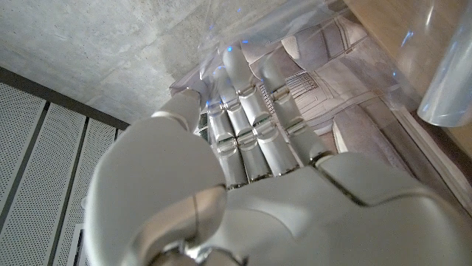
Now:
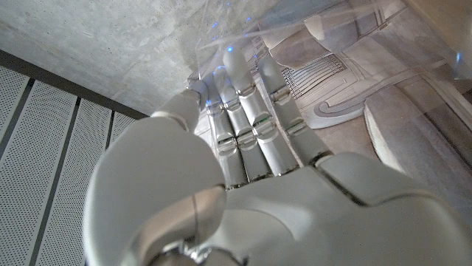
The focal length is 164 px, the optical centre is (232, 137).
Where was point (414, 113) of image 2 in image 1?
[374, 131]
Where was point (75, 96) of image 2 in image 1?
[44, 100]
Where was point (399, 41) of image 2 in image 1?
[362, 65]
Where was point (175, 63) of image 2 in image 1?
[157, 71]
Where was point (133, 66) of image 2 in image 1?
[111, 72]
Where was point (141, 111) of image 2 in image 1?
[120, 118]
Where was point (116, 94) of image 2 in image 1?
[92, 100]
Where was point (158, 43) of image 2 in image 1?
[139, 50]
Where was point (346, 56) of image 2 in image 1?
[318, 75]
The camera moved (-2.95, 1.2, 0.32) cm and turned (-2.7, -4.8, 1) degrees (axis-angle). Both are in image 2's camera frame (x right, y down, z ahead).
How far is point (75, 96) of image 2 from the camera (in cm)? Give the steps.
Match in image 1: (44, 100)
Lens distortion: small
With the camera's turn undone = (44, 100) rotated by (2.7, 4.8, -1) degrees = (71, 98)
Shift in x = 71 − 75 = -4 px, too small to triangulate
Depth ≈ 101.3 cm
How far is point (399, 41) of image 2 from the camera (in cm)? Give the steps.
Match in image 1: (362, 65)
Lens distortion: small, but non-square pixels can throw off triangulation
Depth ≈ 49.2 cm
